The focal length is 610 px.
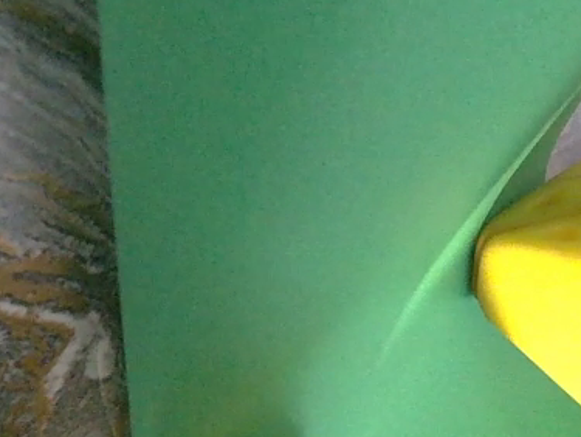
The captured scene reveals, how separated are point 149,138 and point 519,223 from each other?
7.1cm

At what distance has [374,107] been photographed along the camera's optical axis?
0.082 metres

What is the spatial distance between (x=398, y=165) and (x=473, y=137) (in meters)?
0.018

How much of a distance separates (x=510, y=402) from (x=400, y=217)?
2.52 inches

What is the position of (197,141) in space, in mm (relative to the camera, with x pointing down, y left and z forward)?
(-8, 10, 66)

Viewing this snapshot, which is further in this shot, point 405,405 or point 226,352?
point 405,405

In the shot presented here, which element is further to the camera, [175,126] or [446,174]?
[446,174]

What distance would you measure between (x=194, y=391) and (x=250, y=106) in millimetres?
35

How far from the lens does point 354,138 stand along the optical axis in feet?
0.266

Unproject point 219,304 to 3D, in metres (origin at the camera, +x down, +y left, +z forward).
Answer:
(0.010, 0.009, 0.073)

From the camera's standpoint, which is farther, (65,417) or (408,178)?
(408,178)

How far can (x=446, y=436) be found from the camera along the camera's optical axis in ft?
0.383

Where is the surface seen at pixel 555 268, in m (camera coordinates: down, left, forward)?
(0.008, -0.042, 0.095)

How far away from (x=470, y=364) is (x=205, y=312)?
0.066m

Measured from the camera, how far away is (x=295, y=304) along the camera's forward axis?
3.19 inches

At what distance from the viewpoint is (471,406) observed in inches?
4.73

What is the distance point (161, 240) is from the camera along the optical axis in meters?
0.066

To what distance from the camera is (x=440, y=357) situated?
4.31 inches

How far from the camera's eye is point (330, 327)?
0.087m

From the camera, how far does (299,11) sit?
0.070 meters

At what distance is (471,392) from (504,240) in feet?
0.113
